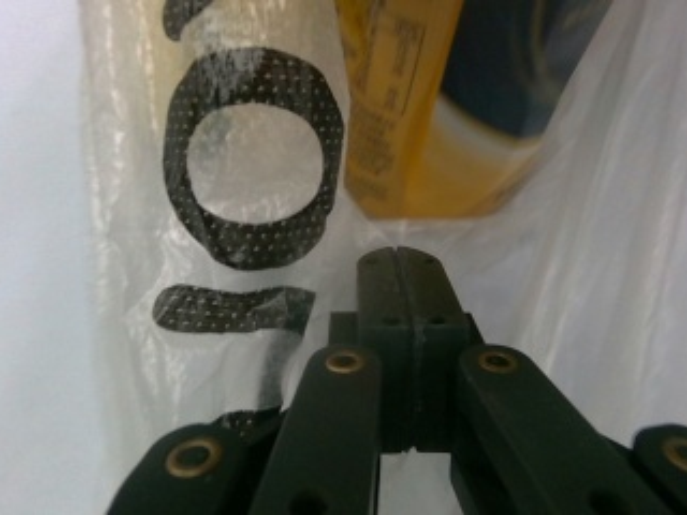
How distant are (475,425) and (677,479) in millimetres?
23

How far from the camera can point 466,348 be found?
75 mm

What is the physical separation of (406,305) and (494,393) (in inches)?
0.95

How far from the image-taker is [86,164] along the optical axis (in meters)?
0.12

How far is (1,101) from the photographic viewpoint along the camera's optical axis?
0.14 m

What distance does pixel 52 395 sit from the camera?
112mm

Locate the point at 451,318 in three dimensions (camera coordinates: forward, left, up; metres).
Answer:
(0.078, -0.018, -0.010)

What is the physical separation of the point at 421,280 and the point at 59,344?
0.300 feet

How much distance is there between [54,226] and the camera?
0.415 feet

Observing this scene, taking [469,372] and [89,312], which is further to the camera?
[89,312]

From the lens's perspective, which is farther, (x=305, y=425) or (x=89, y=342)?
(x=89, y=342)

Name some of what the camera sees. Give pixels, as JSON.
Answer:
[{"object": "yellow bottle label", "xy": [411, 97]}]

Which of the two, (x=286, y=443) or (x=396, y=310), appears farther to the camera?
(x=396, y=310)

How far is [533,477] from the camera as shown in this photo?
2.00 inches

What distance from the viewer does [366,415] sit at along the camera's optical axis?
0.197ft

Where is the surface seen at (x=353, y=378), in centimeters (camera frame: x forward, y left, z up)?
(6.7, -0.1, -1.7)

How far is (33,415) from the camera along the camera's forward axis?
111 mm

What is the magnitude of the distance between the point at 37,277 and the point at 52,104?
55mm
